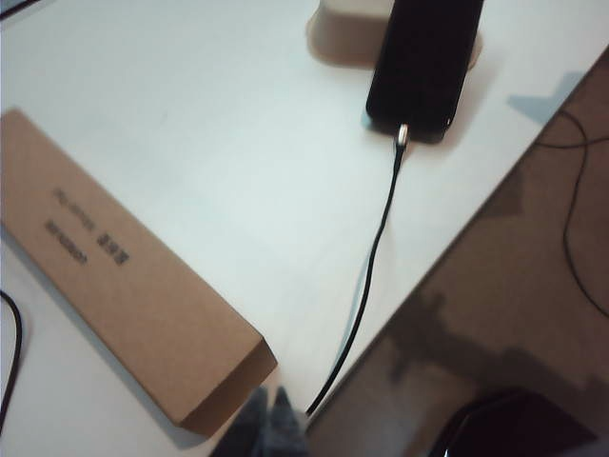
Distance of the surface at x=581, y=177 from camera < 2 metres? Yes
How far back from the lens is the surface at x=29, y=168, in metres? About 0.324 metres
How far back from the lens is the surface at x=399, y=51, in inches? About 16.3 inches
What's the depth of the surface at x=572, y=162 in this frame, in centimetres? About 135.4 centimetres
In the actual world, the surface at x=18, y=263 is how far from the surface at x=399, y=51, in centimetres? About 38.6 centimetres
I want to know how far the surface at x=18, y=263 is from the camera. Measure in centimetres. About 36.0 centimetres
